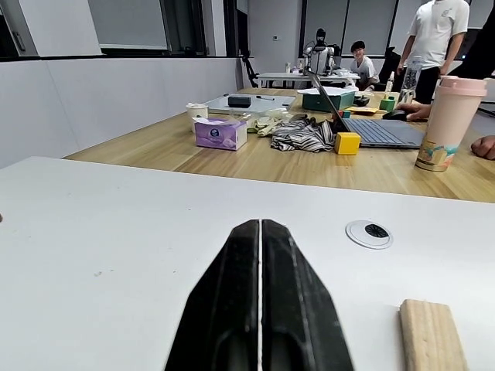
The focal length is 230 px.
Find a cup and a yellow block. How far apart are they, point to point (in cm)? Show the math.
Cup: pixel (458, 97), depth ≈ 42.3 cm
Yellow block: pixel (348, 142), depth ≈ 56.3 cm
Offset in the image plane ≈ 15.3 cm
Depth offset = 56.3 - 42.3 = 14.0 cm
Distance = √(offset in the image plane² + depth offset²) = √(15.3² + 14.0²) = 20.7 cm
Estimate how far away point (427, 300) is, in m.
0.227
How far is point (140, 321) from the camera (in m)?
0.213
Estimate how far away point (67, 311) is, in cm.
21.9
